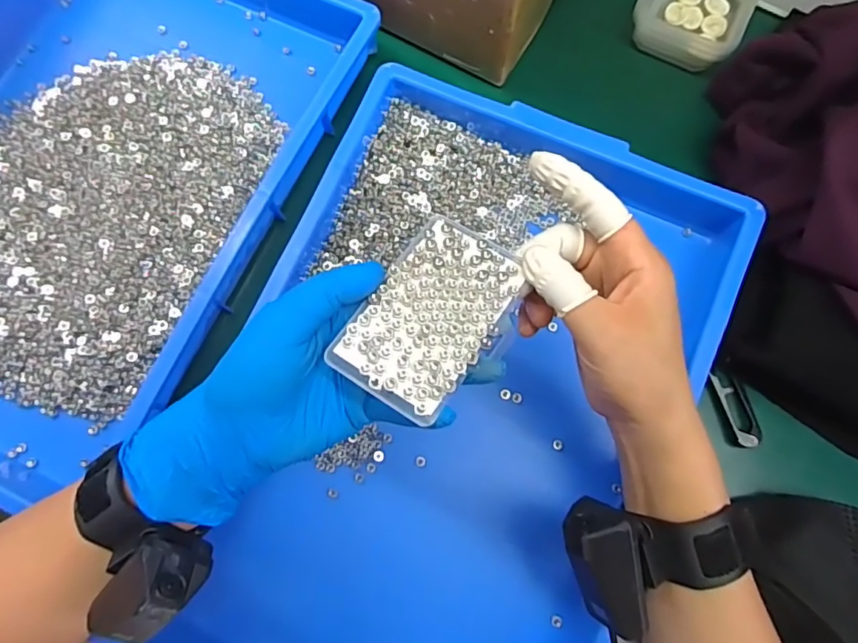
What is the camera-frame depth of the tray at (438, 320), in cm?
25.8
